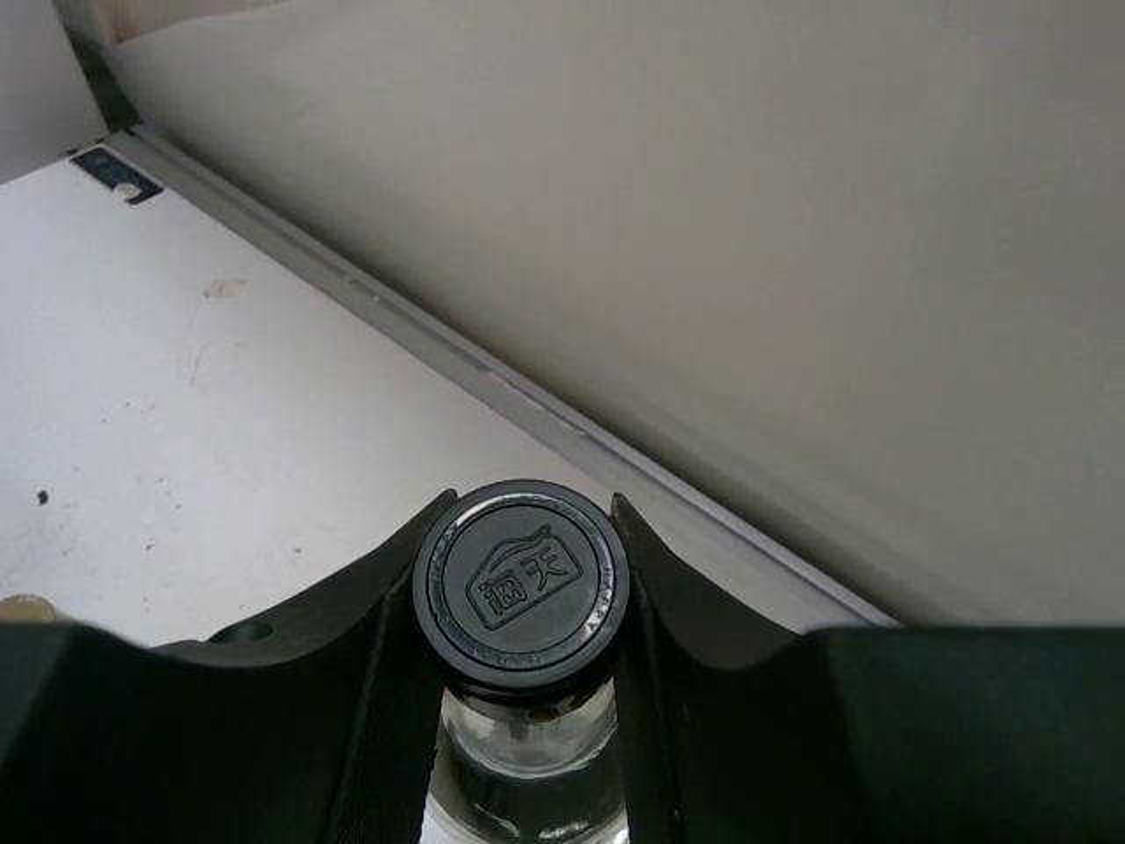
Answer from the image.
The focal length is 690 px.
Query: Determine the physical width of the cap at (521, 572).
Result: Probably around 0.030 metres.
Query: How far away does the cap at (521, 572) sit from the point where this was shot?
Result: I'd say 0.097 metres.
